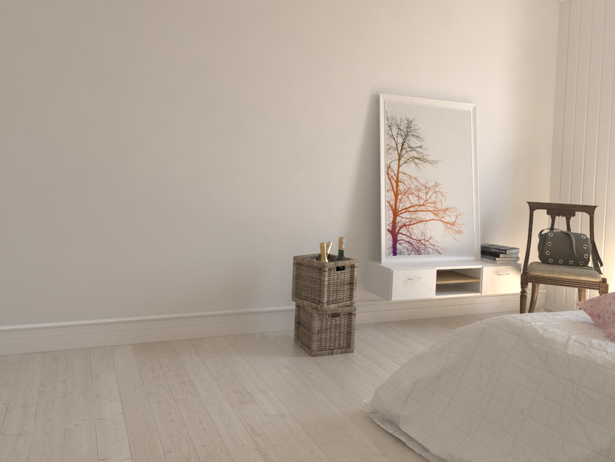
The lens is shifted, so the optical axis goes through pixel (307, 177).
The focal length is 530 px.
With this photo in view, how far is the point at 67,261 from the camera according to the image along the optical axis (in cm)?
294

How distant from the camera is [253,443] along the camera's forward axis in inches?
80.3

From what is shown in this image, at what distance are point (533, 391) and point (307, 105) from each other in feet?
7.21

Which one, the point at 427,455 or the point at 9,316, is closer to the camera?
the point at 427,455

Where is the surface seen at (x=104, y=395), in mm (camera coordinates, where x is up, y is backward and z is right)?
(-982, -2390, -917)

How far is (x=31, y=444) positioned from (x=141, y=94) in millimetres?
1836

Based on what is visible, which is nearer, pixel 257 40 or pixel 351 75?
pixel 257 40

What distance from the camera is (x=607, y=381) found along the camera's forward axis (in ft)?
5.21

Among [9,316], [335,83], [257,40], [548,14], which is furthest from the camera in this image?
[548,14]

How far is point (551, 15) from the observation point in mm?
4328

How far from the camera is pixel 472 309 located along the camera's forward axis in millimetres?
4085

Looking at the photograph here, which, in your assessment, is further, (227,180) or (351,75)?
(351,75)

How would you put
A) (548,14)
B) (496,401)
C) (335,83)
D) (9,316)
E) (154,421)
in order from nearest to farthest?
(496,401), (154,421), (9,316), (335,83), (548,14)

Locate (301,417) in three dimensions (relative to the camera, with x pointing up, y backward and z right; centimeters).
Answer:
(-102, -226, -2)

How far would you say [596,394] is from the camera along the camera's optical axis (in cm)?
160

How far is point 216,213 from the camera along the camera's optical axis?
10.7 ft

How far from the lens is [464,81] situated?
3996 mm

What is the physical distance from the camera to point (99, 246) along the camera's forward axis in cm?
300

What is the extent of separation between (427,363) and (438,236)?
64.6 inches

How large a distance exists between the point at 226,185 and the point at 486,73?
2210mm

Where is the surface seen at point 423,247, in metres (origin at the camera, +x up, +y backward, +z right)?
(-0.49, -3.72, 0.82)

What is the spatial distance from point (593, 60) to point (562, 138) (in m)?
0.64

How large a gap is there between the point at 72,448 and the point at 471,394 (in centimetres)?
149
